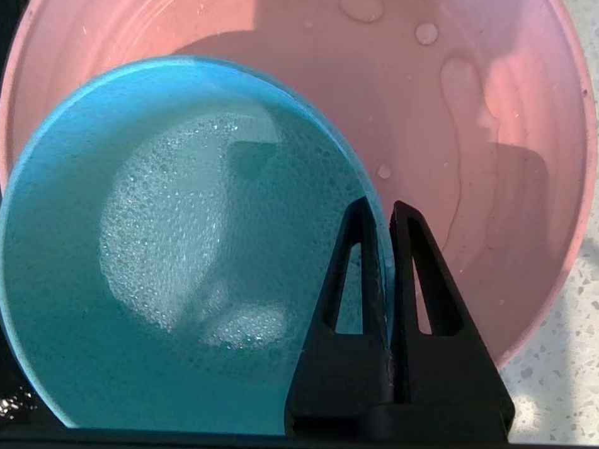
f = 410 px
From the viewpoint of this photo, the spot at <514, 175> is 0.143m away.
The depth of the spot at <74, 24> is 0.160m.
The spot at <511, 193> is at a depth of 0.143m.
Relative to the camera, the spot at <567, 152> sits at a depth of 0.130m.
